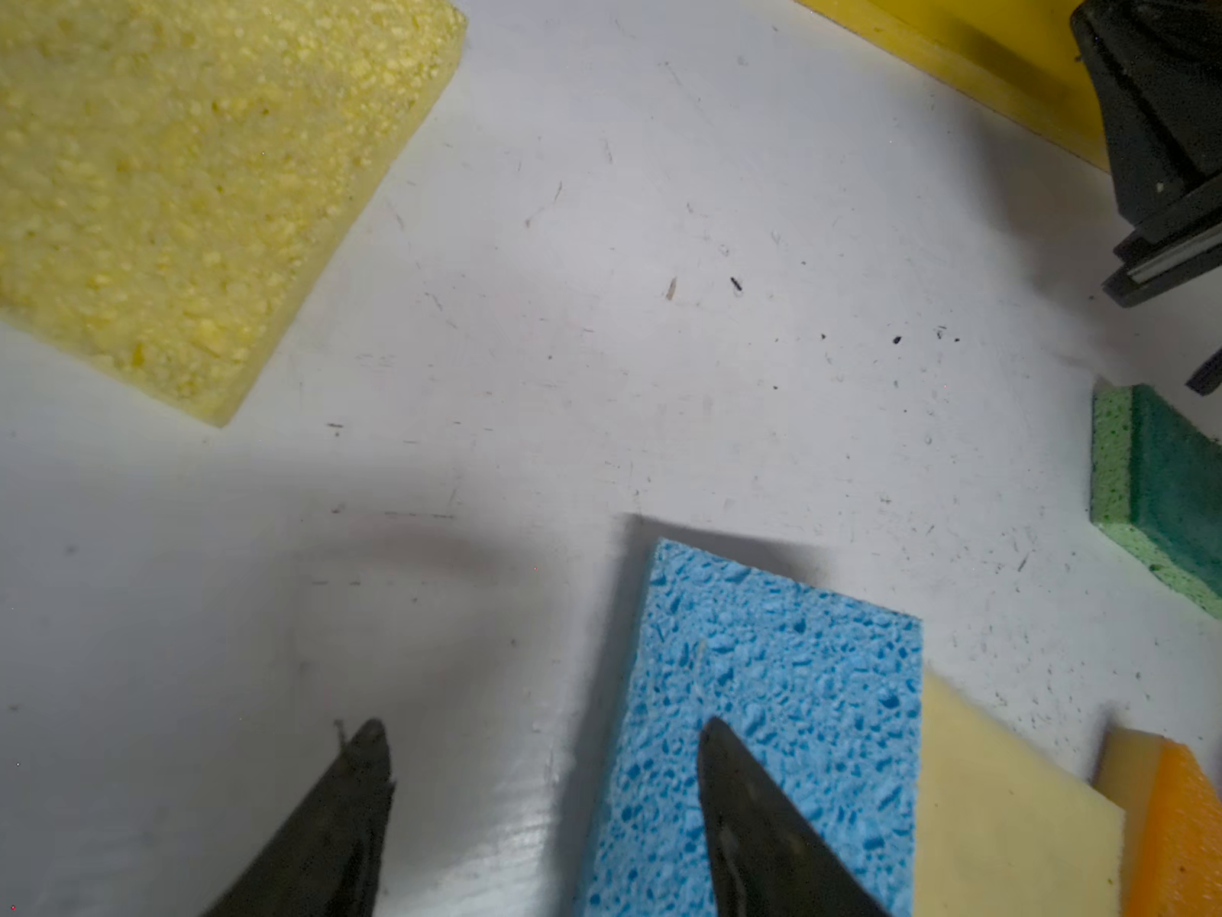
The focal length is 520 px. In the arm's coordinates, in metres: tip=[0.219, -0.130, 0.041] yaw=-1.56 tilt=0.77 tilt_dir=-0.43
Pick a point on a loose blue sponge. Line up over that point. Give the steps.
Loose blue sponge: pixel (761, 675)
Where the gripper would land: (481, 701)
Error right in the image ~ 0.068 m
Error up in the image ~ 0.003 m
Image right, in the arm's axes = (cos(yaw), sin(yaw)) = (cos(-1.56), sin(-1.56)) = (0.011, -1.000)
Image up, in the arm's axes = (-sin(yaw), cos(yaw)) = (1.000, 0.011)
Move = error right * image right + error up * image up = 0.068 * (0.011, -1.000) + 0.003 * (1.000, 0.011) = (0.004, -0.068) m
New position = tip + move = (0.219, -0.130) + (0.004, -0.068) = (0.223, -0.198) m
Length of the move = sqrt(0.004**2 + (-0.068)**2) = 0.068 m
Already lined up (within 0.02 m)? 0.068 >= 0.02, so no
